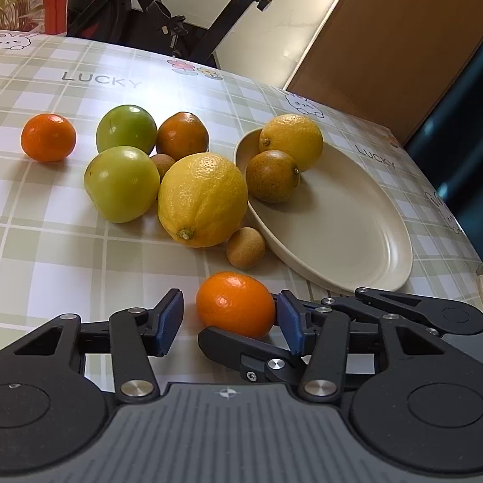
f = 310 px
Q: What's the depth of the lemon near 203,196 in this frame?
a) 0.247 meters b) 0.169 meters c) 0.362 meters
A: b) 0.169 meters
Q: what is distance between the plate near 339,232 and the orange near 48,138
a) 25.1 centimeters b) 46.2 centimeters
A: a) 25.1 centimeters
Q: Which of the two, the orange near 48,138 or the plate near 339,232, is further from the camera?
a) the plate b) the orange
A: a) the plate
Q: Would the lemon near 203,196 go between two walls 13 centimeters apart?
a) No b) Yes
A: b) Yes
